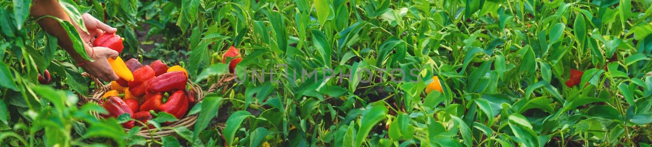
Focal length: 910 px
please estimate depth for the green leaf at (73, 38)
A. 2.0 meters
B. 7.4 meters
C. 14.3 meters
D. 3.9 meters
A.
